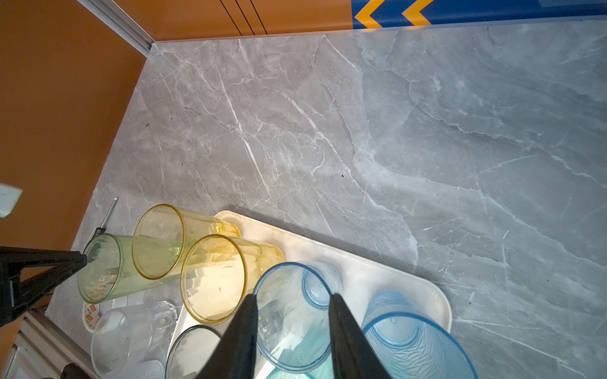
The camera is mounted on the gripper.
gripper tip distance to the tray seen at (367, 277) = 240 mm
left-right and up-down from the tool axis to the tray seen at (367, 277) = 103 mm to the right, 158 mm down
